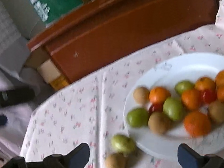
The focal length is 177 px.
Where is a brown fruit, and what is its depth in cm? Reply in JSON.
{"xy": [115, 162], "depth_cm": 21.5}
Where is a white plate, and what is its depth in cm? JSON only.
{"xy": [183, 66], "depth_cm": 30.6}
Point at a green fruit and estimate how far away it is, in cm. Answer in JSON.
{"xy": [123, 144], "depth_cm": 22.9}
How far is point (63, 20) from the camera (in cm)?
33.5
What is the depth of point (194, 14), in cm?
36.0
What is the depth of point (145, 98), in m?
0.272
